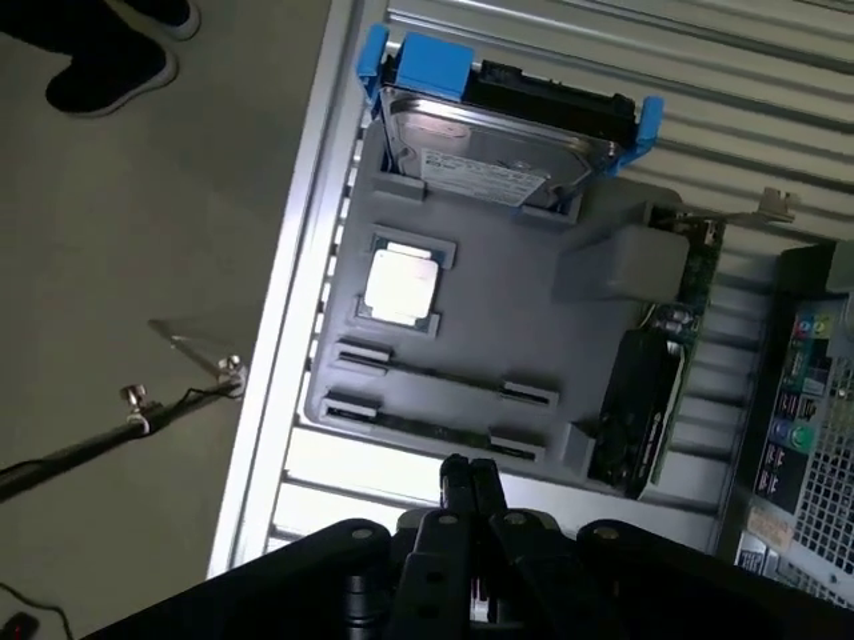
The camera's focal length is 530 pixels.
Input: If the camera can't move and both are equally far away, which of the square silver processor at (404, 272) or the shoe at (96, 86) would need a more wide-angle setting to fill the picture?
Output: the shoe
Input: When packing a bag, which of the shoe or the square silver processor is the less bulky item to fit in?
Output: the square silver processor
Input: To decrease the gap between the square silver processor and the shoe by moving only the square silver processor, do I sweep it right or left in the image?
Output: left
Input: Once the picture is given a quarter turn to the right, is the square silver processor positioned higher or lower than the shoe?
Output: lower
